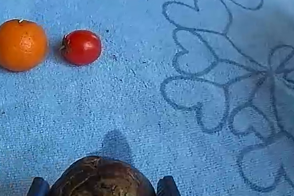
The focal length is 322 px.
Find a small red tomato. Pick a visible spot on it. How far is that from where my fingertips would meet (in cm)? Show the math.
Where the fingertips would meet: at (102, 186), depth ~ 13.1 cm
Small red tomato: at (82, 46), depth ~ 22.2 cm
Forward = object depth - fingertip depth = 22.2 - 13.1 = 9.1 cm
Right of the fingertips ~ -1.5 cm
Down from the fingertips ~ -7.4 cm
Total distance = sqrt(forward**2 + right**2 + down**2) = sqrt(9.1**2 + (-1.5)**2 + (-7.4)**2) = 11.8 cm
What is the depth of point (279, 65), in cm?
25.2
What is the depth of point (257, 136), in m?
0.201
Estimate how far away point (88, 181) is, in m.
0.106
